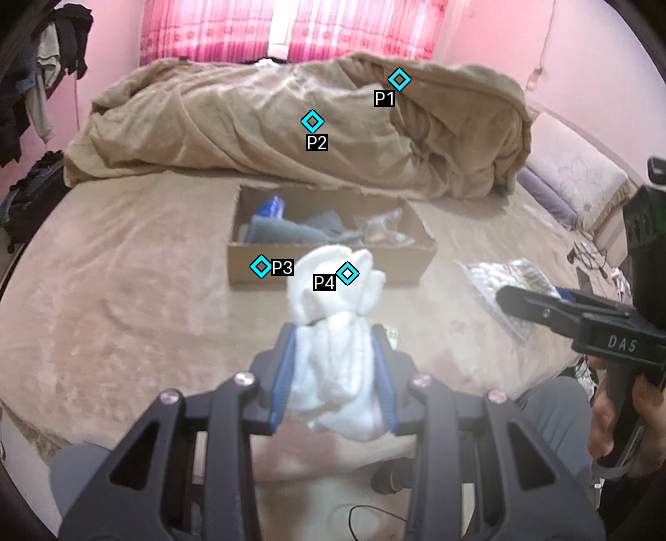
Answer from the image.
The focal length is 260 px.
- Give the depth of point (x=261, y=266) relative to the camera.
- Point (x=261, y=266) lies at roughly 10.8 in from the camera.
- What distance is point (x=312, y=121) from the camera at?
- The depth at point (x=312, y=121) is 16.9 in.
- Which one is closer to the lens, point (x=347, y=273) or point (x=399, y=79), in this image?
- Of point (x=347, y=273) and point (x=399, y=79), the lower depth value goes to point (x=347, y=273).
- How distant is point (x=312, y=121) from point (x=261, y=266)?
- A straight line from point (x=261, y=266) to point (x=312, y=121) would be 12.6 in long.
